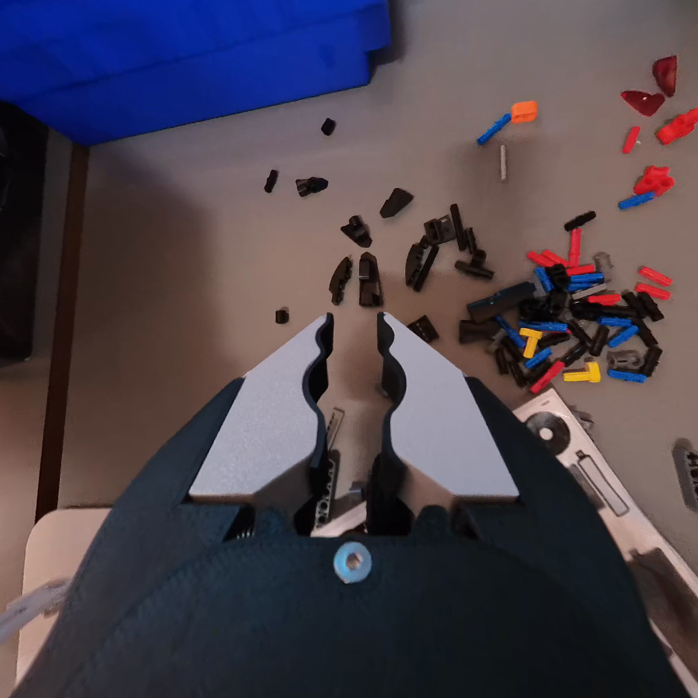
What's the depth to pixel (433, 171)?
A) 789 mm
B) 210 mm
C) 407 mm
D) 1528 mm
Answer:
B
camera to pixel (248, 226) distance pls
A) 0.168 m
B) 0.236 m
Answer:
B
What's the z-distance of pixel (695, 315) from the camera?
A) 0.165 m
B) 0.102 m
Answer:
A
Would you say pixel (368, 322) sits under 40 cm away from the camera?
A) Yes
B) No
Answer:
A
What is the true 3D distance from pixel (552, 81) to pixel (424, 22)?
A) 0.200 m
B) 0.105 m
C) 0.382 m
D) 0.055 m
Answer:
B
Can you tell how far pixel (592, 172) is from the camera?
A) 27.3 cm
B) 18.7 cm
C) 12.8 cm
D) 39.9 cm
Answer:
B
